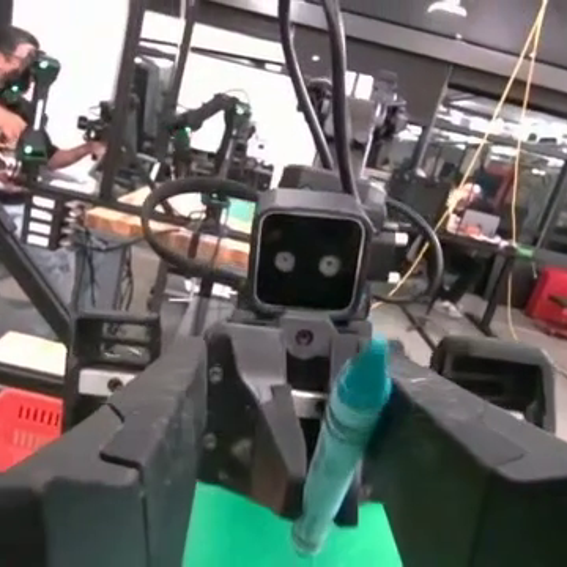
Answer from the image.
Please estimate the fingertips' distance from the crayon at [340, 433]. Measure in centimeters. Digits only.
1.9
